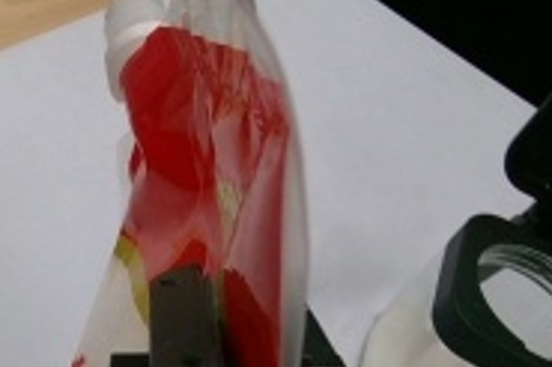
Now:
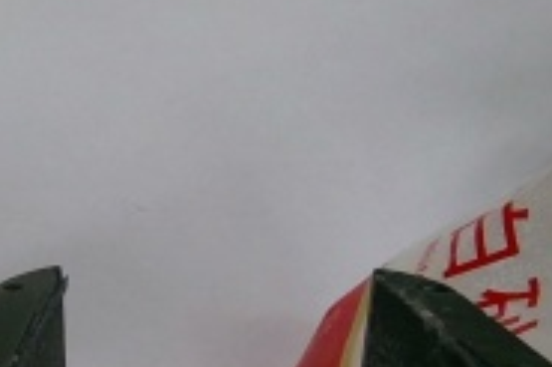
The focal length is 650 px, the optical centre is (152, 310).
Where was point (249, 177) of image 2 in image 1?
out of view
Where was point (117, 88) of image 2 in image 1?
out of view
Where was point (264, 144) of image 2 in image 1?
[12, 338]
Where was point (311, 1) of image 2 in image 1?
[58, 154]
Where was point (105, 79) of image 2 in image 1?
out of view
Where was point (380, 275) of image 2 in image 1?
on the gripper
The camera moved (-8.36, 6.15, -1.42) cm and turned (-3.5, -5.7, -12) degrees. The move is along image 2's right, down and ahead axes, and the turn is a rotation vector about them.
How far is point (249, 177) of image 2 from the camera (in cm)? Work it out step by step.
Match in image 1: out of view, so can't triangulate
Depth by eye ≈ 28.7 cm
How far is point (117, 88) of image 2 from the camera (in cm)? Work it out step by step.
Match in image 1: out of view, so can't triangulate
Depth by eye ≈ 29.1 cm
